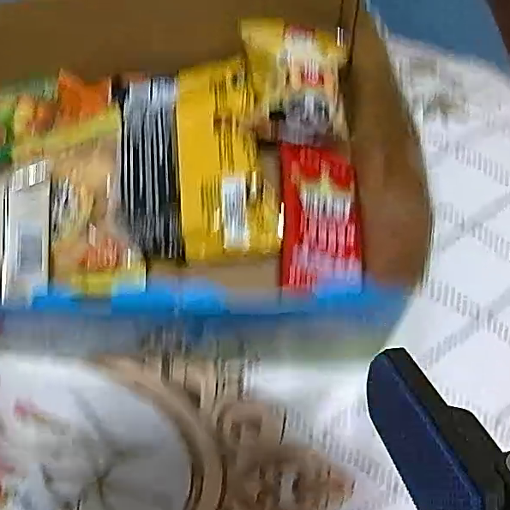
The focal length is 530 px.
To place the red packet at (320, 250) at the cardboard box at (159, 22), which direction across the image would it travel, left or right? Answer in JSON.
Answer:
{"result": "left"}
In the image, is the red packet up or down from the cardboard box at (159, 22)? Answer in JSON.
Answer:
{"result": "down"}
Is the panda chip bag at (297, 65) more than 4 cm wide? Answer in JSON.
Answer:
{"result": true}
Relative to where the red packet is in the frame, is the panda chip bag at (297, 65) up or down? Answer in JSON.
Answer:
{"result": "up"}
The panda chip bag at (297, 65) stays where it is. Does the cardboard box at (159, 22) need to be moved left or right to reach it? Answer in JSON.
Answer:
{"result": "right"}
